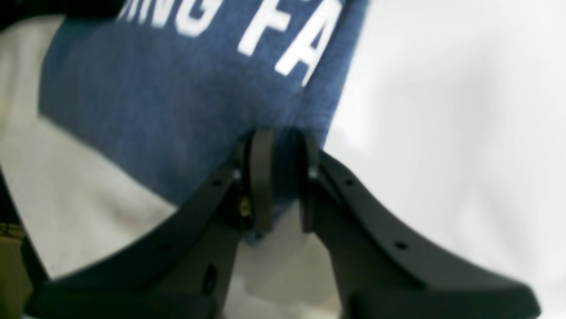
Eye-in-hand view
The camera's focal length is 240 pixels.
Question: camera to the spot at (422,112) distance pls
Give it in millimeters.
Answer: 117 millimeters

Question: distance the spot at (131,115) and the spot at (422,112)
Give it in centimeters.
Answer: 15.5 centimeters

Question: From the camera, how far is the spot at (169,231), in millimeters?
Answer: 61 millimeters

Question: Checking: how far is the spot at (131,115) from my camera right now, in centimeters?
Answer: 13.8 centimeters

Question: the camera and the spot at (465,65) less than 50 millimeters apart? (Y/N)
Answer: N

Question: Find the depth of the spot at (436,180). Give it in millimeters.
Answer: 116 millimeters

